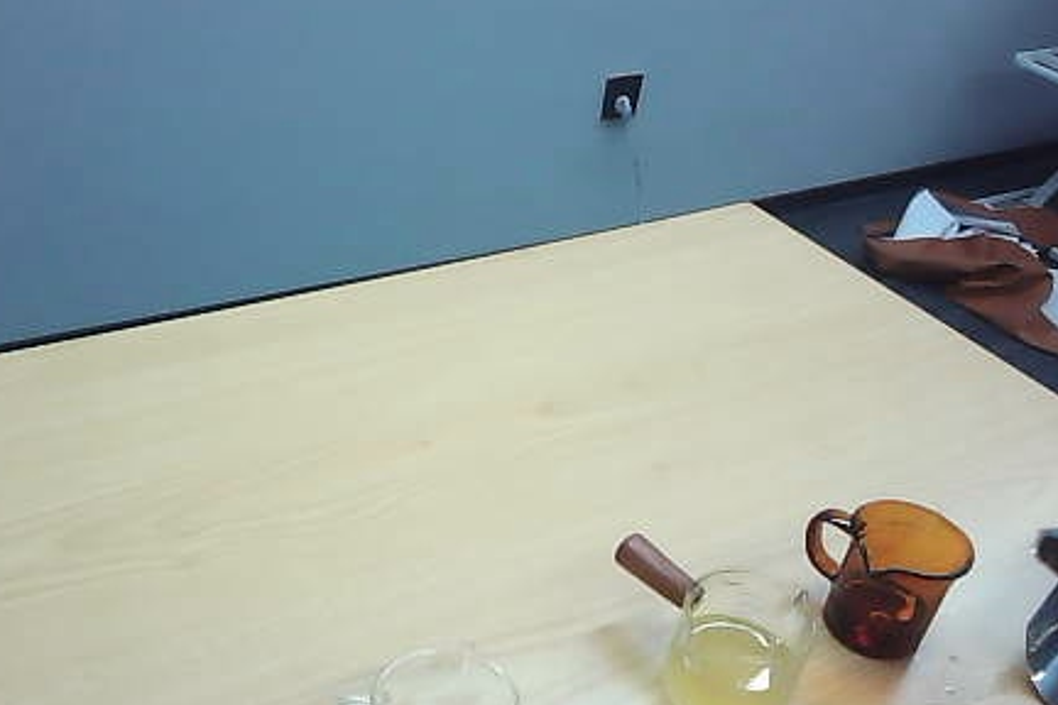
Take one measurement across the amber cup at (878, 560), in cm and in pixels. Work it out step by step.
Real size ≈ 7.9 cm
Endpoints: (831, 632), (916, 504)
Apparent size = sqrt((916 - 831)^2 + (632 - 504)^2) = 154 px
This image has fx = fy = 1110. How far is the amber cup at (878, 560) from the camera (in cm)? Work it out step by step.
Depth = focal length * real size / apparent size = 1110 * 7.9 / 154 = 56.9 cm
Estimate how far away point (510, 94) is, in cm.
219.9
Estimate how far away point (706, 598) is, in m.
0.570
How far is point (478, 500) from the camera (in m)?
0.643
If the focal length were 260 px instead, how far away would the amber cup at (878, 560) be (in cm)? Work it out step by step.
Depth = focal length * real size / apparent size = 260 * 7.9 / 154 = 13.3 cm
